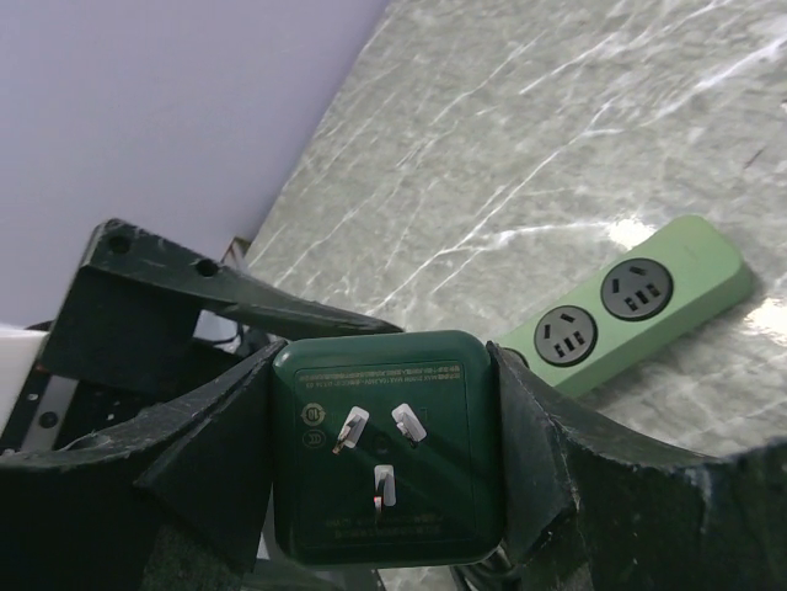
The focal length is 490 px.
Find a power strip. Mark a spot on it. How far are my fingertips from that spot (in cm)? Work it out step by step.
Where the fingertips would meet: pixel (385, 353), depth ≈ 14.9 cm
Power strip: pixel (686, 273), depth ≈ 24.5 cm
Ahead = object depth - fingertip depth = 24.5 - 14.9 = 9.6 cm
Right of the fingertips ≈ 15.0 cm
Down from the fingertips ≈ -2.8 cm
Total distance = √(ahead² + right² + down²) = √(9.6² + 15.0² + (-2.8)²) = 18.0 cm
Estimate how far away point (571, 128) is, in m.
0.360
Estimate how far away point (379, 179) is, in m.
0.522
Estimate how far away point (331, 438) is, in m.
0.117
